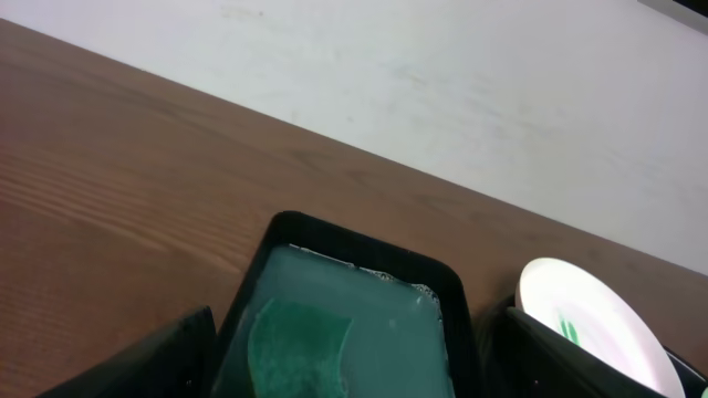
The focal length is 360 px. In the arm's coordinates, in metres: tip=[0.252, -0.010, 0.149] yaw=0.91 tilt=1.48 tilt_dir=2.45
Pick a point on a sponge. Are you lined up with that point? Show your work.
Sponge: pixel (293, 354)
Going straight down, the gripper lands: below the picture
Offset right in the picture ~ 0.012 m
Offset up in the picture ~ 0.086 m
Picture right, in the arm's axes = (cos(yaw), sin(yaw)) = (cos(0.91), sin(0.91)) = (0.614, 0.790)
Picture up, in the arm's axes = (-sin(yaw), cos(yaw)) = (-0.790, 0.614)
Move = offset right * picture right + offset up * picture up = 0.012 * (0.614, 0.790) + 0.086 * (-0.790, 0.614) = (-0.061, 0.062) m
New position = tip + move = (0.252, -0.010) + (-0.061, 0.062) = (0.191, 0.052) m
Length of the move = sqrt((-0.061)**2 + 0.062**2) = 0.087 m
Lined up (within 0.02 m)? 0.087 >= 0.02, so no
